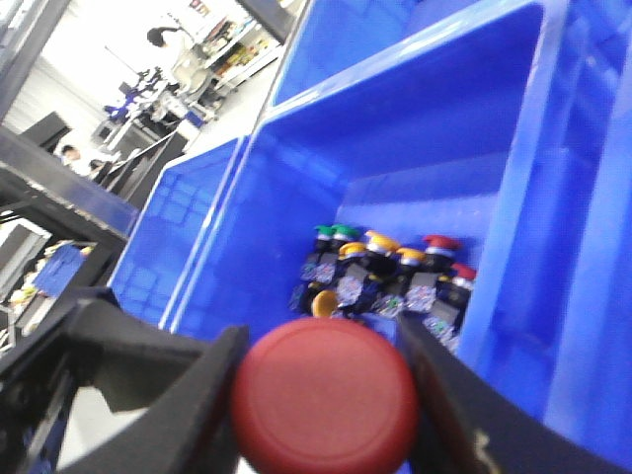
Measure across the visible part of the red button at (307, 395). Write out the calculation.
Physical span ≈ 3.5 cm
Endpoints: (231, 395), (416, 395)
Span in pixels = 416 − 231 = 185 px
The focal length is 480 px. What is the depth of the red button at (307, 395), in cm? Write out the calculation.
Distance from the camera = focal length × physical span ÷ span in pixels = 480 × 3.5 ÷ 185 = 9.1 cm
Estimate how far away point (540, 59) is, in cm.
28.3
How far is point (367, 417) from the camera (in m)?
0.091
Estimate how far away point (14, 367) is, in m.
0.167
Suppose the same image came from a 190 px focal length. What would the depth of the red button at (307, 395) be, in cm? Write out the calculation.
Distance from the camera = focal length × physical span ÷ span in pixels = 190 × 3.5 ÷ 185 = 3.6 cm
